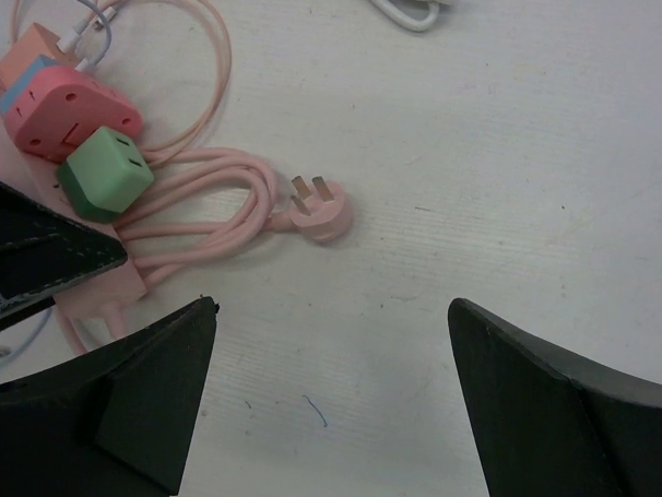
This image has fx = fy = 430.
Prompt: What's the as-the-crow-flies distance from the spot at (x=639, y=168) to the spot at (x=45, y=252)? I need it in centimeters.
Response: 32.3

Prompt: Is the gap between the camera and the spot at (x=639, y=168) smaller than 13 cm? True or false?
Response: false

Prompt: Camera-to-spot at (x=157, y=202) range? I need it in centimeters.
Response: 29.1

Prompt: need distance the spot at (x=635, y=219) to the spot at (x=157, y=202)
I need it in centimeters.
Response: 30.1

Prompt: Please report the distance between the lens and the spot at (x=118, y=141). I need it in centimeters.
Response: 25.9

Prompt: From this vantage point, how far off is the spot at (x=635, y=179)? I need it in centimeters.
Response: 25.3

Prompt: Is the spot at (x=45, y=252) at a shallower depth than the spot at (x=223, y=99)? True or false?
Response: true

